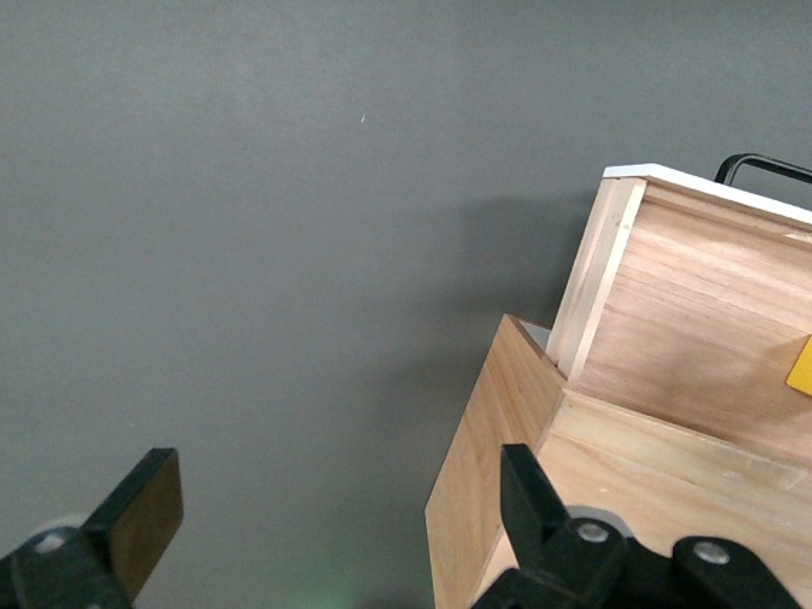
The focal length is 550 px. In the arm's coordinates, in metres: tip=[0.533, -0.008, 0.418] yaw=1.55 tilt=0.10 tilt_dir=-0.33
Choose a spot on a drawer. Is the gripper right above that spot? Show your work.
Drawer: pixel (684, 311)
Spot straight below the gripper: (380, 258)
Gap right in the image ≈ 0.262 m
Gap up in the image ≈ -0.031 m
Image right, in the arm's axes = (cos(yaw), sin(yaw)) = (cos(1.55), sin(1.55)) = (0.021, 1.000)
Image up, in the arm's axes = (-sin(yaw), cos(yaw)) = (-1.000, 0.021)
Move = gap right × image right + gap up × image up = 0.262 × (0.021, 1.000) + (-0.031) × (-1.000, 0.021) = (0.037, 0.261) m
New position = tip + move = (0.533, -0.008) + (0.037, 0.261) = (0.570, 0.253) m
Distance to move = √(0.037² + 0.261²) = 0.264 m
Lined up (within 0.02 m)? 0.264 ≥ 0.02, so no
